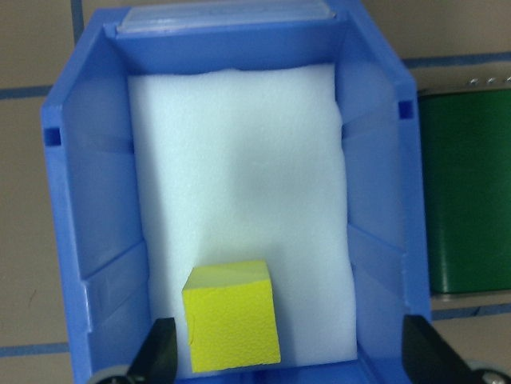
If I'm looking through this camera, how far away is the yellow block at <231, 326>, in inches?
The z-distance from the camera to the yellow block at <231, 326> is 10.0 in.

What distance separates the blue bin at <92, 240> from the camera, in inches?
Along the camera's viewing axis, the blue bin at <92, 240> is 8.8 in out.

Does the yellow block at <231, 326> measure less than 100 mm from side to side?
Yes

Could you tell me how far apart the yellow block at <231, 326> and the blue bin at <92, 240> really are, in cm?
Going straight from the yellow block at <231, 326> to the blue bin at <92, 240> covers 10.8 cm.

